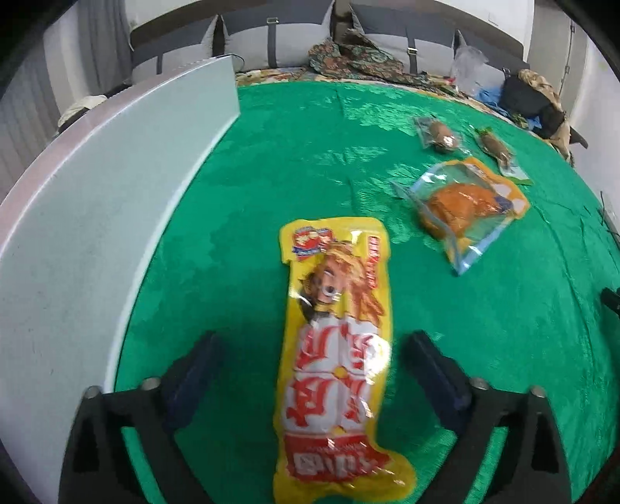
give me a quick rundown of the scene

A long yellow packet with a cartoon character on it lies between the dark gripper fingers on a green patterned cloth. Further back on the right are a clear-fronted packet with brown food inside and two smaller packs. Grey cushions, patterned fabric and some dark items are along the back.

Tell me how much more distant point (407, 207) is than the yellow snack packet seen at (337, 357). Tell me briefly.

Approximately 75 mm.

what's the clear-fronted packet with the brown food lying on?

It's lying on the green cloth.

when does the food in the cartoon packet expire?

Can't tell, no readable expiry date shows in the photo.

